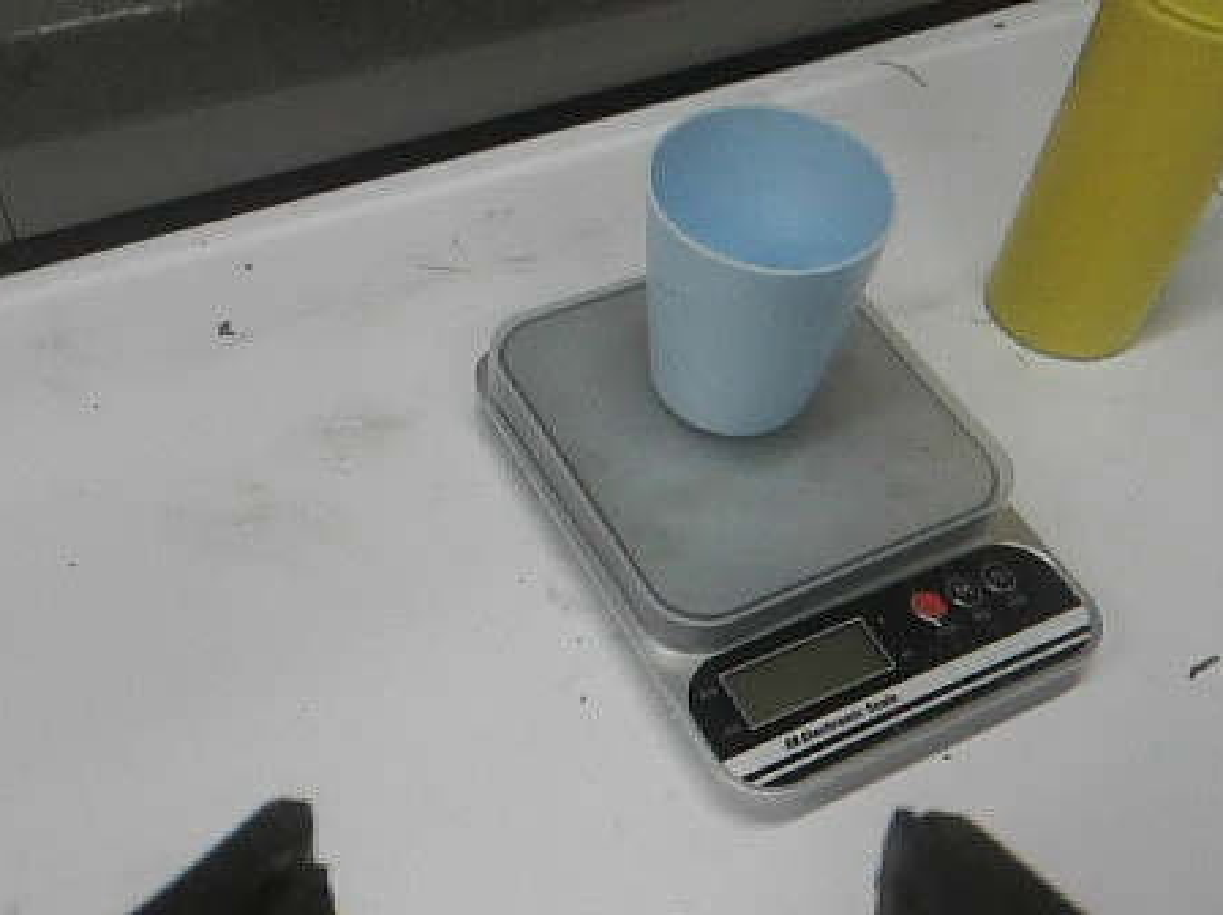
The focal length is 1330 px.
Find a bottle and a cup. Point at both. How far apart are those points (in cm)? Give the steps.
Bottle: pixel (1172, 80), depth ≈ 44.1 cm
Cup: pixel (772, 205), depth ≈ 43.7 cm
Difference across the image ≈ 13.8 cm
Depth difference = 44.1 - 43.7 = 0.4 cm
Total distance = √(difference across the image² + depth difference²) = √(13.8² + 0.4²) = 13.8 cm
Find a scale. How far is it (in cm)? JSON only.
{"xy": [832, 586], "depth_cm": 42.5}
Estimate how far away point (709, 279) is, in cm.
38.3
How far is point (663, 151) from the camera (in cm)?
40.3
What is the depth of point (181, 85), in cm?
48.8
